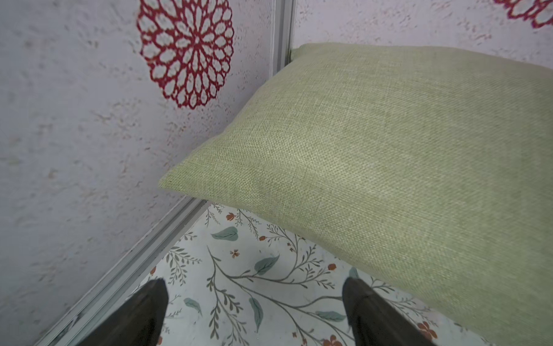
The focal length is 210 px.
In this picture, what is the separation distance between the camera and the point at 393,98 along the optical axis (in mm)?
191

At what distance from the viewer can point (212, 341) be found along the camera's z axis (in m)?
0.17

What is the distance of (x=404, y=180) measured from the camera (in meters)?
0.15

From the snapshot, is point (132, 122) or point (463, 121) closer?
point (463, 121)

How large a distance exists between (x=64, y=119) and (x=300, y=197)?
21.7 centimetres

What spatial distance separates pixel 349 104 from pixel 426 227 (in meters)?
0.11

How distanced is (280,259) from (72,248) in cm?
22.7

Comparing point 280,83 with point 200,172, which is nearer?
point 200,172

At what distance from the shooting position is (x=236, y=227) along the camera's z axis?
0.25m

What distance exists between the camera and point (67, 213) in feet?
0.64

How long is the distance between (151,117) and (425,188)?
28.5cm

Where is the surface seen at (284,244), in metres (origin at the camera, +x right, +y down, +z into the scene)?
(0.008, 0.077, 0.238)

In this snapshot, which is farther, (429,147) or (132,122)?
(132,122)

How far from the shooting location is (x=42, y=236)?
0.18m

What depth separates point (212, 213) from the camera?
0.26 meters

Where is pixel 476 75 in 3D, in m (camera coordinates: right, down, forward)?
(0.183, -0.084, 0.205)

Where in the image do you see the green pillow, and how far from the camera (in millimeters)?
(395,166), 159 millimeters

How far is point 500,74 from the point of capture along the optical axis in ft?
0.67
